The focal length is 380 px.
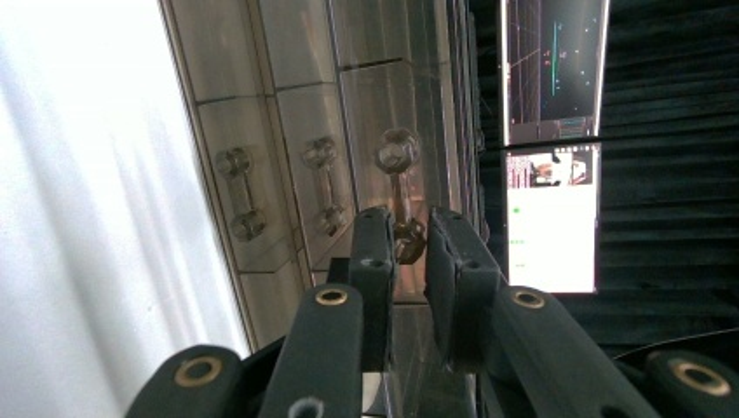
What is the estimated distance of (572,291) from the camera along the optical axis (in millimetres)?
1448

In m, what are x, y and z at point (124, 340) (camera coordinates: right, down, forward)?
(-0.074, 0.040, 0.114)

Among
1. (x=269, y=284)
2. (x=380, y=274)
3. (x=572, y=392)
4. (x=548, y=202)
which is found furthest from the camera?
(x=548, y=202)

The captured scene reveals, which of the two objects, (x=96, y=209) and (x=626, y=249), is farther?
(x=626, y=249)

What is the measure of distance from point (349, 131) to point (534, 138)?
1.451 meters

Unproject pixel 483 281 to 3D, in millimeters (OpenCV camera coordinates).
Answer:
(23, 14, 75)

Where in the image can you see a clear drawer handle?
[400,175]

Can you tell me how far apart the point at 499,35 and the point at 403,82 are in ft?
4.925

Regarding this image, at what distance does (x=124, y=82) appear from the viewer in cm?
11.9

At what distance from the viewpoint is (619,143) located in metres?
1.631

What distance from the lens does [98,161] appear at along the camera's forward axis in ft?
0.359

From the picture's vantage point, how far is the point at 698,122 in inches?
61.52

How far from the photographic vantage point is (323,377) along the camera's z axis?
0.050 metres

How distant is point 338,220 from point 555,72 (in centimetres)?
149.0

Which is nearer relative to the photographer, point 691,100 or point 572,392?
point 572,392

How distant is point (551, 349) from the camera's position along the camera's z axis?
0.056 meters

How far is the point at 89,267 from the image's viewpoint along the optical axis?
4.14 inches

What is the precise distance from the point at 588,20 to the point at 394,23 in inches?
61.54
